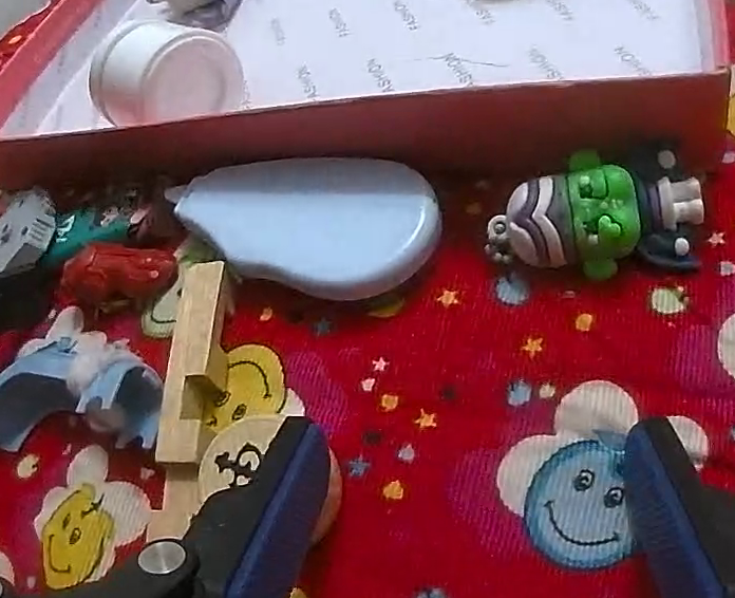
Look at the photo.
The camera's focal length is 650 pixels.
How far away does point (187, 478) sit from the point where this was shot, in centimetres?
~14.1cm
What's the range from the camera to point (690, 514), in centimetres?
~8.1cm
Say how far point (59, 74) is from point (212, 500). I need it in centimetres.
~26.0cm
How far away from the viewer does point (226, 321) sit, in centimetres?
~16.9cm
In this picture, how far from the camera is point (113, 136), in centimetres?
~18.5cm
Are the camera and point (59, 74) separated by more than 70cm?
no
